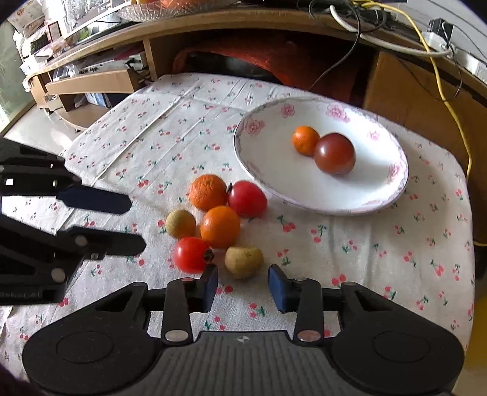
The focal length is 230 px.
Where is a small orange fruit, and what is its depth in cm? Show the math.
Location: (220, 224)
Edges: (220, 206), (220, 248)
Size in pixels = 248 - 206 = 42 px
Actual size ≈ 3.2 cm
Depth = focal length * actual size / size in pixels = 230 * 3.2 / 42 = 17.5 cm
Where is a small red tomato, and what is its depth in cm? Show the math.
Location: (247, 199)
Edges: (228, 199), (266, 199)
Size in pixels = 266 - 228 = 38 px
Actual size ≈ 3.2 cm
Depth = focal length * actual size / size in pixels = 230 * 3.2 / 38 = 19.4 cm
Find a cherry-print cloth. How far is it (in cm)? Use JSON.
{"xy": [169, 134], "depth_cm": 27.1}
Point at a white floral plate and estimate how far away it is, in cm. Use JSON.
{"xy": [266, 153], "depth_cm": 22.9}
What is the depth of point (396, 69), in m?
0.202
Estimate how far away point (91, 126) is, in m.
0.298
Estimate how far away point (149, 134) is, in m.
0.273
